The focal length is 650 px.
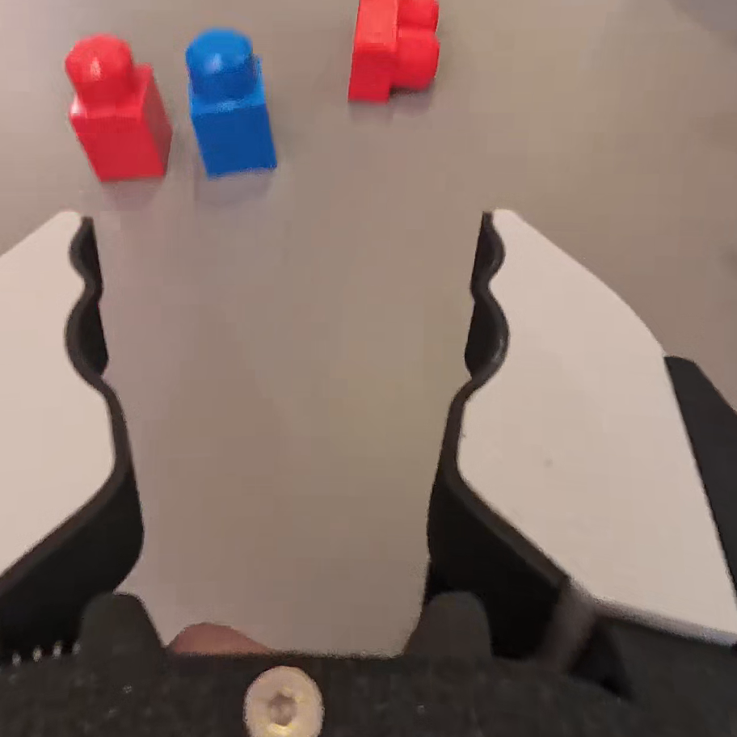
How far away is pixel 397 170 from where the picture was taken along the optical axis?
0.904ft

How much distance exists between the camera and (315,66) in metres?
0.31

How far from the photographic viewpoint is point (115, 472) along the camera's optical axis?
7.2cm

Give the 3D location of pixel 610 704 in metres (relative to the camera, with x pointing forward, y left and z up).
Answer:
(0.057, -0.018, -0.024)

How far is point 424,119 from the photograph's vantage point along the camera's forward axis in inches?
11.47

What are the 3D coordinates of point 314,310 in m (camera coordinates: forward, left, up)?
(0.243, 0.022, 0.023)

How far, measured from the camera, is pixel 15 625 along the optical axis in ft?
0.21

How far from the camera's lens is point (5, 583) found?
6.2 centimetres

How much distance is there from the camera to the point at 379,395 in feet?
0.74

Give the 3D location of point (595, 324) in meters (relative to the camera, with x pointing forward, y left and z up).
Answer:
(0.098, -0.032, 0.007)

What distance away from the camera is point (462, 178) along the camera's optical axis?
27.4cm

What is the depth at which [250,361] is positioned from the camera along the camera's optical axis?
0.761ft
